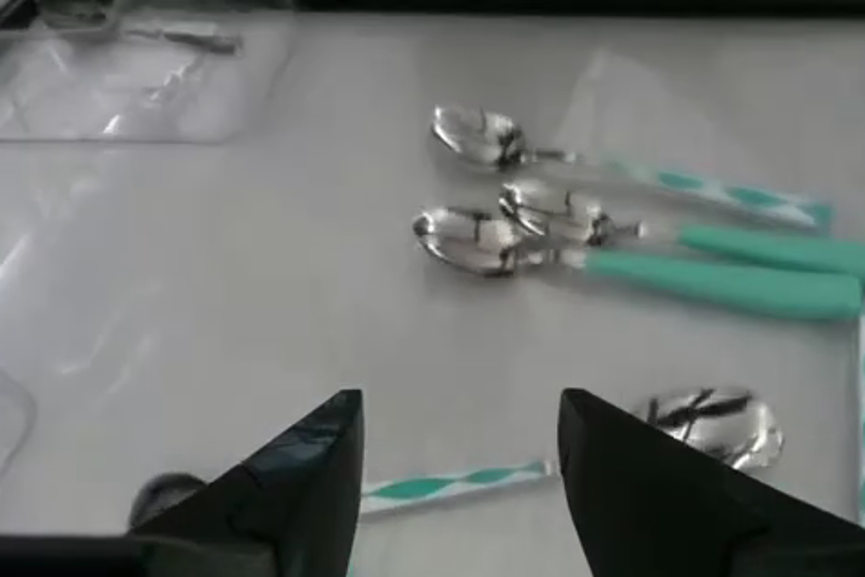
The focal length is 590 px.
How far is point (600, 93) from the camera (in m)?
0.347
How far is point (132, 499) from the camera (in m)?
0.251
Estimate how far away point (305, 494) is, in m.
0.067
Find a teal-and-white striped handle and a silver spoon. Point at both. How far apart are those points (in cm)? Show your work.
Teal-and-white striped handle: pixel (794, 212), depth ≈ 26.7 cm
Silver spoon: pixel (479, 133), depth ≈ 32.2 cm
Offset in the image plane ≈ 14.6 cm
Depth offset = 32.2 - 26.7 = 5.5 cm
Distance = √(offset in the image plane² + depth offset²) = √(14.6² + 5.5²) = 15.6 cm
